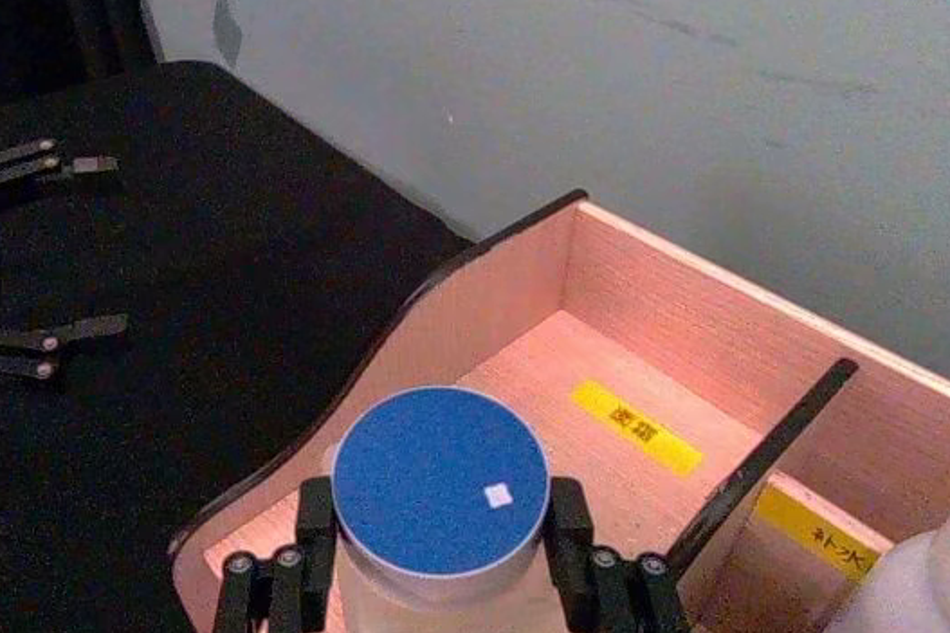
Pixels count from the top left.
**Question:** Tell me how wide the blue lid at (438, 469) is. I need it in inches. Reply in plain English.
**Answer:** To fit around the blue lid at (438, 469), the fingers should spread 1.7 inches.

**Question:** What is the distance between the camera and the blue lid at (438, 469) in inches? Reply in plain English.
**Answer:** From the viewpoint of this photo, the blue lid at (438, 469) is 5.8 inches away.

